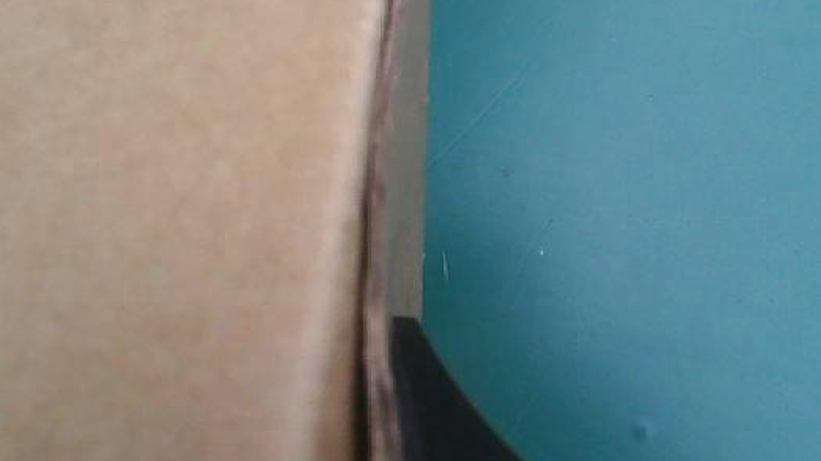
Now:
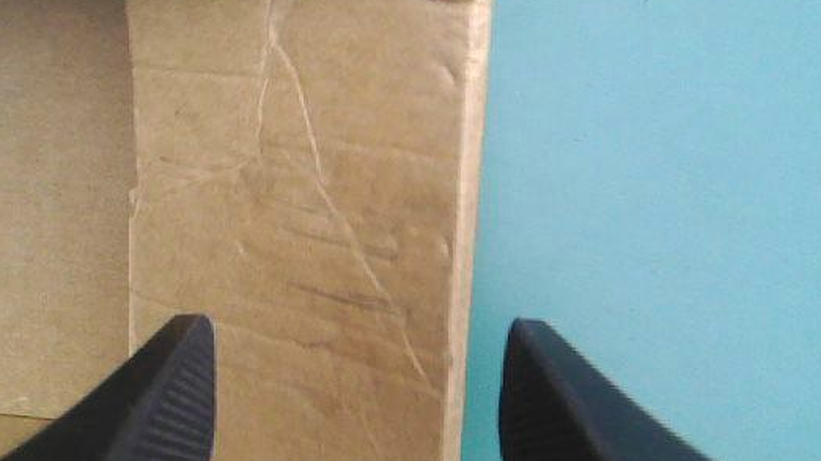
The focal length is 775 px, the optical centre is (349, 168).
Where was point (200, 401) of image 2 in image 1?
on the gripper
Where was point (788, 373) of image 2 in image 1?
out of view
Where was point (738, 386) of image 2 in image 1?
out of view
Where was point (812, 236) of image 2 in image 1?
out of view
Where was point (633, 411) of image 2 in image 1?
on the gripper
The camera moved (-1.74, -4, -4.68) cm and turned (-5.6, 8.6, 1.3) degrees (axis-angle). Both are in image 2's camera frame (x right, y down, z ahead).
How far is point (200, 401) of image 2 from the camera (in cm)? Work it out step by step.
In image 1: it moves with the camera, so can't triangulate
Estimated depth ≈ 11.1 cm
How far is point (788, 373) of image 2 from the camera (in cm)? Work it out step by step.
In image 1: out of view, so can't triangulate
Estimated depth ≈ 28.8 cm
